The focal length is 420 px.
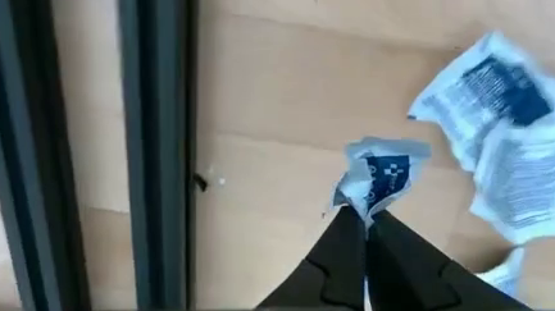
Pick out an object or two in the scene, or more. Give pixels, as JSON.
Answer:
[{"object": "small white packet", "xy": [377, 174]}]

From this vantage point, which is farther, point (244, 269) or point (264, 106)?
point (244, 269)

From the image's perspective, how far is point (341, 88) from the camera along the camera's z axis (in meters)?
0.154

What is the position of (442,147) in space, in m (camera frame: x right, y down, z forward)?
(0.065, -0.003, 0.156)

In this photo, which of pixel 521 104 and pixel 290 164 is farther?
pixel 290 164

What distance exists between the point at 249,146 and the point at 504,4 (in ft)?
0.352

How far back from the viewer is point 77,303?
212 mm

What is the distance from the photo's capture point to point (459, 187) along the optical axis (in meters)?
0.162

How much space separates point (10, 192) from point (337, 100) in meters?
0.134

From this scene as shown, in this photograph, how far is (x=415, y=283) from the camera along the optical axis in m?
0.064

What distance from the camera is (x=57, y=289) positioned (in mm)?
197

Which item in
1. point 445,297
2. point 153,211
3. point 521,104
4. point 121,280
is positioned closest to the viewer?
point 445,297

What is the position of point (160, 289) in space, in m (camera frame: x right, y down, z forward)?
(-0.050, 0.059, 0.188)

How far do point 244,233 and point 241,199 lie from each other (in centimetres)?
1.8

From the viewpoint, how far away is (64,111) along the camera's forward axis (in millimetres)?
176

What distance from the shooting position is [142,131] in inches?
6.06

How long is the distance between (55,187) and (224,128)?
0.075 meters

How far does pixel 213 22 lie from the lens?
5.98 inches
